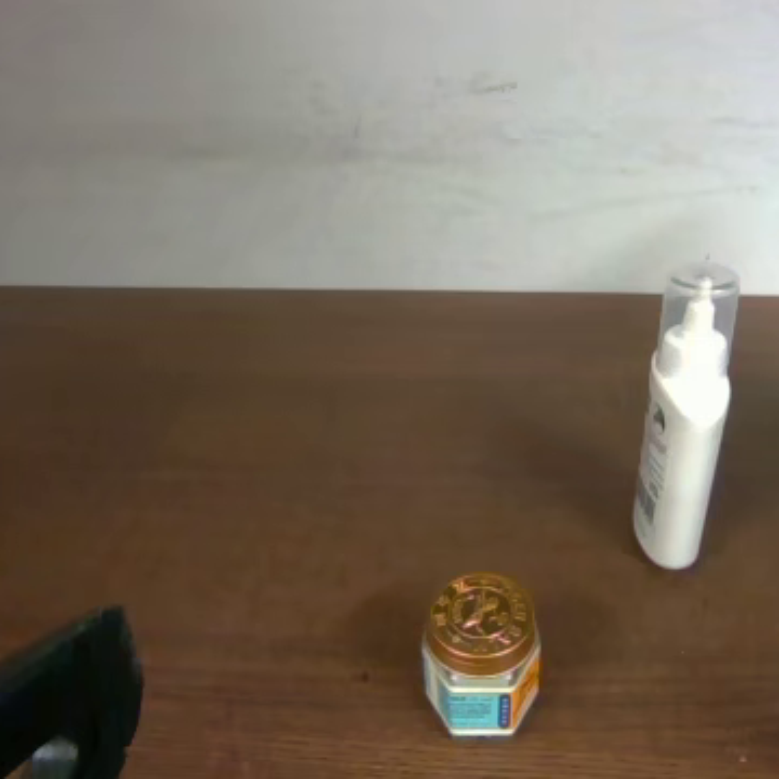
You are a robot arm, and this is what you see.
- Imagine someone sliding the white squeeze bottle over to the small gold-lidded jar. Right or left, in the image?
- left
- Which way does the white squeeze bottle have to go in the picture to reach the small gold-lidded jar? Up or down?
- down
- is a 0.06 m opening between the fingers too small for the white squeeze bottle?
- no
